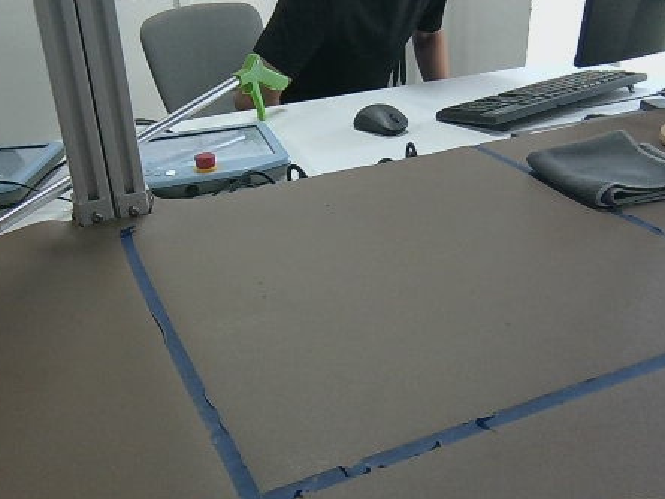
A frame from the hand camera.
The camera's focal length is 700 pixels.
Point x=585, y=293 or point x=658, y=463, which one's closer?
point x=658, y=463

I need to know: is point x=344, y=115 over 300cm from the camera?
Nope

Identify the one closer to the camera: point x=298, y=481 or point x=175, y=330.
point x=298, y=481

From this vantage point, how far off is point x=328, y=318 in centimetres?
47.1

